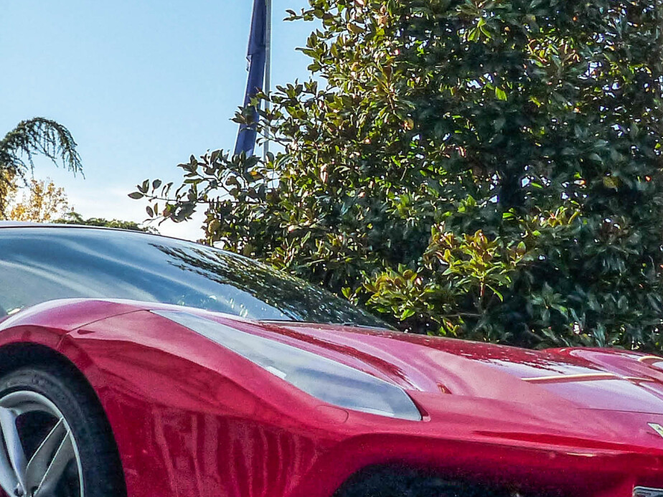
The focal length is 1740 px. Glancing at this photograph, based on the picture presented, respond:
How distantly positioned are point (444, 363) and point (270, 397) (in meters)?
0.57

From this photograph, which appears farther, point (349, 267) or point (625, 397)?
point (349, 267)

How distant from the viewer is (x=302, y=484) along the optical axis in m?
3.61

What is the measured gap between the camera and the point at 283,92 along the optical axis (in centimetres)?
1018

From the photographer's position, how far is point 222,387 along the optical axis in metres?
3.76

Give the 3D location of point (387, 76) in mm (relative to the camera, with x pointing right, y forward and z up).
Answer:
(303, 9508, 935)

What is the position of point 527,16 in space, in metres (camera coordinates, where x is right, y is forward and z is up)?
(1.05, 9.45, 1.25)

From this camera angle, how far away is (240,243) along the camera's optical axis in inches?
401

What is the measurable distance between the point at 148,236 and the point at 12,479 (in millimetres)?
1506

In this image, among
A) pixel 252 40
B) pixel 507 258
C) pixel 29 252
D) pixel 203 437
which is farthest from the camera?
pixel 252 40

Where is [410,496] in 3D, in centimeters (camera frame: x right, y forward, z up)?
(17, 375, -53)

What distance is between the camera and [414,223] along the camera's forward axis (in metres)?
9.19

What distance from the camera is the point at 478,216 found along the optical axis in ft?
29.9

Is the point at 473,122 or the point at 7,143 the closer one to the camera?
the point at 473,122

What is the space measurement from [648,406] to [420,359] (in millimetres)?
553

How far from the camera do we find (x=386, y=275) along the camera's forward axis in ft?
29.3

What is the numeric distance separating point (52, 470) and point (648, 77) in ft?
21.8

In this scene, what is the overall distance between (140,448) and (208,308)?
988 millimetres

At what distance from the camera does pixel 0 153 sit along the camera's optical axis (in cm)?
1690

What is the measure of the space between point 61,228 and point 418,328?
4.19 metres

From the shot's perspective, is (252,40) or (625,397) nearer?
(625,397)

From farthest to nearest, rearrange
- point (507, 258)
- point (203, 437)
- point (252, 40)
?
point (252, 40) → point (507, 258) → point (203, 437)

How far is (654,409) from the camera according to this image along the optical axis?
419 centimetres
